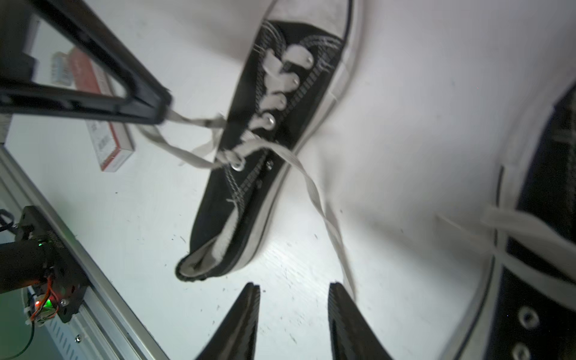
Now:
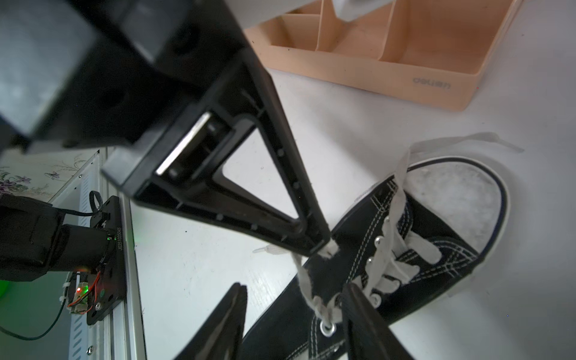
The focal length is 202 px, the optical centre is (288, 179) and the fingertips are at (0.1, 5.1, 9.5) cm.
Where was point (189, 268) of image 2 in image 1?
[134, 220]
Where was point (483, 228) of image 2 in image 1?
[336, 10]
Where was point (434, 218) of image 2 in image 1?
[297, 25]
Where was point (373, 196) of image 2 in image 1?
[253, 44]
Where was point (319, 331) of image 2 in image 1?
[232, 170]
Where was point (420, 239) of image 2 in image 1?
[290, 49]
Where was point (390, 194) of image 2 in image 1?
[265, 32]
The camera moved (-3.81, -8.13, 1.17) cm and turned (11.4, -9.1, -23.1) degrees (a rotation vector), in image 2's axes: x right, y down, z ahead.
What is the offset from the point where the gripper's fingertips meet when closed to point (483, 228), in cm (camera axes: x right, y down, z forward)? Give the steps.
In image 1: (336, 10)
Lens distortion: small, but non-square pixels can throw off triangulation
Depth by eye ≈ 12.9 cm
Right of the camera ≈ 12.4 cm
Down from the camera ≈ 2.9 cm
Offset = (right, down, depth) − fingertips = (12.4, 2.9, 12.9) − (0.1, 5.1, 9.5) = (12.3, -2.2, 3.4) cm
Between the fingers? no
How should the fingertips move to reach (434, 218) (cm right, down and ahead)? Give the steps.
In image 1: (297, 25)
Lens distortion: small, but non-square pixels can throw off triangulation
Depth by eye ≈ 13.8 cm
Right of the camera ≈ 10.0 cm
Down from the camera ≈ 2.5 cm
Offset = (right, down, depth) − fingertips = (10.0, 2.5, 13.8) − (0.1, 5.1, 9.5) = (9.9, -2.6, 4.3) cm
Between the fingers? no
